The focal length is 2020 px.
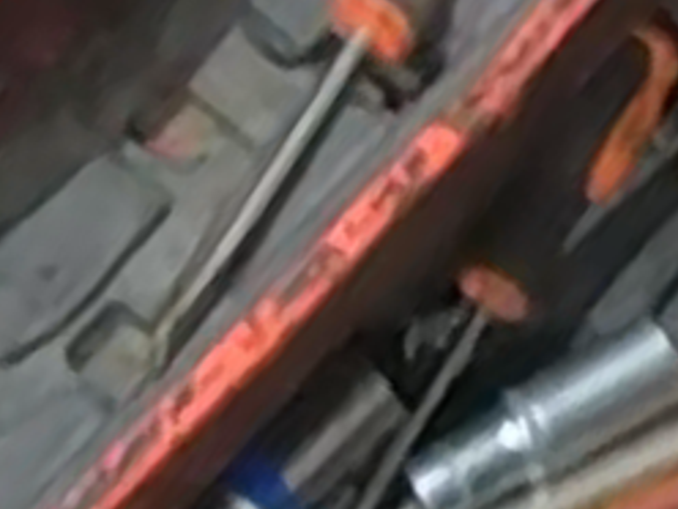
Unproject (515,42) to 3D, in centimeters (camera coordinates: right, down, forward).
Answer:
(4.1, -4.9, 47.0)

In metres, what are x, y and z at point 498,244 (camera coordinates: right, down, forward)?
(0.043, -0.003, 0.553)

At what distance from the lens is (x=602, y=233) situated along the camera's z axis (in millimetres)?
580

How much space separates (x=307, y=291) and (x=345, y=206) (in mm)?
24

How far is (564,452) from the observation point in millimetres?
544

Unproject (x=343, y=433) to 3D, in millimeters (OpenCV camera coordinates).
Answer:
(1, 47, 540)

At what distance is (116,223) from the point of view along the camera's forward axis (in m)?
0.49

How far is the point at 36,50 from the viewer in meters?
0.46

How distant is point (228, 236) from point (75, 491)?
0.230 ft

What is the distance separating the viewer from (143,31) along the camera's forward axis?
503 millimetres

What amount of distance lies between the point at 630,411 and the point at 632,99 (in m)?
0.09

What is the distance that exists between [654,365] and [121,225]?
15.5cm

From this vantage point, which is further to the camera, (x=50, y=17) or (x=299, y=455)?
(x=299, y=455)

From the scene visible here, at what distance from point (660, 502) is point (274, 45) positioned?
16.0cm

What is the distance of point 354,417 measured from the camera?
54.1cm

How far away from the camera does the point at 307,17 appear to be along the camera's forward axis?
0.50 meters

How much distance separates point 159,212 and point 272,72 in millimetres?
46

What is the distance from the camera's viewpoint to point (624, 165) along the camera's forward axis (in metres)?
0.57

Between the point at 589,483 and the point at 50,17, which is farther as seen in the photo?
the point at 589,483

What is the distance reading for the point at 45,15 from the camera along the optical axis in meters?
0.45
